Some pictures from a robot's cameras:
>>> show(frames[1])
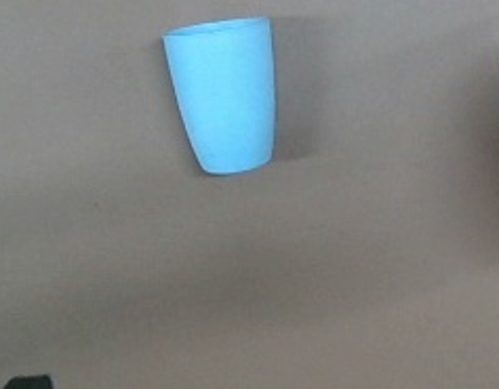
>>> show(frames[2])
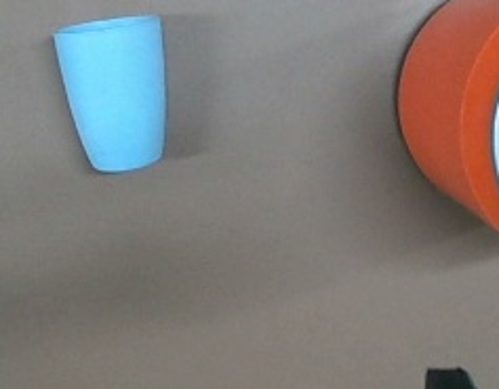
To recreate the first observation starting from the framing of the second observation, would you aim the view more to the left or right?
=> left
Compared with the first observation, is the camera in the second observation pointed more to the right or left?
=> right
